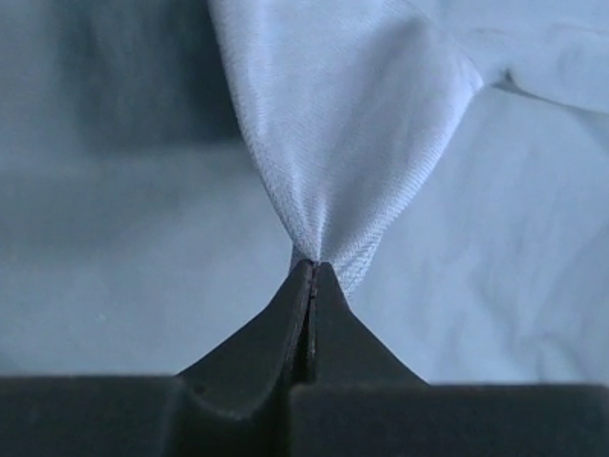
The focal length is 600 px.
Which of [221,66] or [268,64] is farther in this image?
[221,66]

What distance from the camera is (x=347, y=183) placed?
0.167 metres

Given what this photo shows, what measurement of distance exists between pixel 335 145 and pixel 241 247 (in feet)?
0.278

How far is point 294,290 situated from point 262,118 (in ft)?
0.198

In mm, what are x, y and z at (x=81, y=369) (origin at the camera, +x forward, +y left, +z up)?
(224, 81, -51)

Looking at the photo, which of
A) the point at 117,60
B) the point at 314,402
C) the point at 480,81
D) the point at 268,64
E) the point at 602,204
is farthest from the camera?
the point at 602,204

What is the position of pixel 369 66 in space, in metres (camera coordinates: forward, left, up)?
(0.189, -0.021, 0.052)

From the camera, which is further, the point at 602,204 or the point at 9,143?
the point at 602,204

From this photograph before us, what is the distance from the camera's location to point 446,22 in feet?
0.818

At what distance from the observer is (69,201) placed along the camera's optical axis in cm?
20.0

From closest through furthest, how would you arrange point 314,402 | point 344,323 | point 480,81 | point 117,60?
point 314,402 < point 344,323 < point 117,60 < point 480,81

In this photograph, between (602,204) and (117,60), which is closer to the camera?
(117,60)

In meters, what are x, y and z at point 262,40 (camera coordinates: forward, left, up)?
(0.172, 0.012, 0.055)

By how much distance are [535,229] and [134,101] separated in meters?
0.243

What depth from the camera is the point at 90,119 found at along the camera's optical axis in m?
0.193

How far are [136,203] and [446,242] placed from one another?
0.163m

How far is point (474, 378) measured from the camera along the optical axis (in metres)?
0.365

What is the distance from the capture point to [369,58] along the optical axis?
19.0 centimetres

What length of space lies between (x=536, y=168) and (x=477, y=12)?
104 mm

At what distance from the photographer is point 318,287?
12.2 centimetres

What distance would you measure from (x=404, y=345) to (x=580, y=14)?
19.5 centimetres

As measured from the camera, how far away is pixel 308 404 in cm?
3.5

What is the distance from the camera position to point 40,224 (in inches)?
7.79
